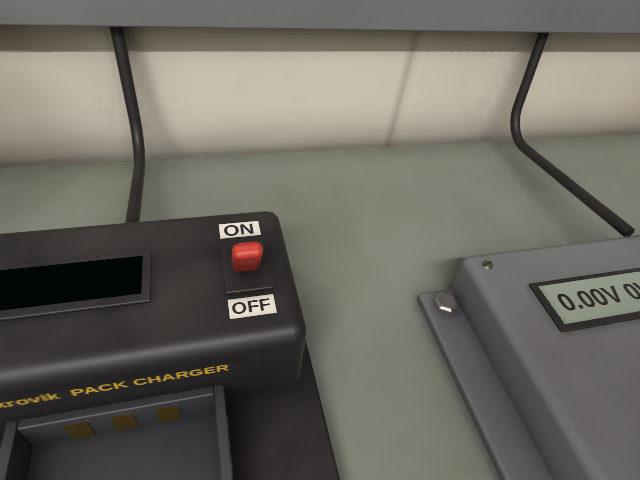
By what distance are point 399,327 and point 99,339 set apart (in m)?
0.183

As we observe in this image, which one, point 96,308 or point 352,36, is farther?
point 352,36

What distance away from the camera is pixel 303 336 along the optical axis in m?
0.210

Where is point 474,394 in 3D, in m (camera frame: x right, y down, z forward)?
(0.091, 0.091, 0.258)

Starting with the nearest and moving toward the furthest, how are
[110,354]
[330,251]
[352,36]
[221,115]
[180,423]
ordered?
[110,354], [180,423], [330,251], [352,36], [221,115]

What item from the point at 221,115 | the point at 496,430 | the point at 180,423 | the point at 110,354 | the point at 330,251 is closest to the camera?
the point at 110,354

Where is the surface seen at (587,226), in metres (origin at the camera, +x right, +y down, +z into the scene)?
(0.237, -0.012, 0.389)

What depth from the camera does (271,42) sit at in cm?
35.1

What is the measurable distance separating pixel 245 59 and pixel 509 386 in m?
0.306

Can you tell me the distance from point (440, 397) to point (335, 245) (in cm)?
13.3

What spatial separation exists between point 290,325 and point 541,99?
1.317 ft

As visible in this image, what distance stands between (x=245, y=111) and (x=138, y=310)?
239 millimetres

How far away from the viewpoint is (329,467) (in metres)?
0.223

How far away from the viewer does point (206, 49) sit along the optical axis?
344 millimetres

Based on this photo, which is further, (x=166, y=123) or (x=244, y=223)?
(x=166, y=123)

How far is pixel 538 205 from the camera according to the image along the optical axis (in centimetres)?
40.2

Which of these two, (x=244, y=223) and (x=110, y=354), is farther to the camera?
(x=244, y=223)

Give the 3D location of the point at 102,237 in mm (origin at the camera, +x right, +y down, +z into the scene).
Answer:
(-114, -1, 230)

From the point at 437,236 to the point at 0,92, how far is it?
356 mm

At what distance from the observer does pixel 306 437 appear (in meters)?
0.232

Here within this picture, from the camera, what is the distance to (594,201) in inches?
13.78

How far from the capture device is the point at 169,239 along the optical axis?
0.769 feet

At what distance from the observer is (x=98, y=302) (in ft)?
0.659
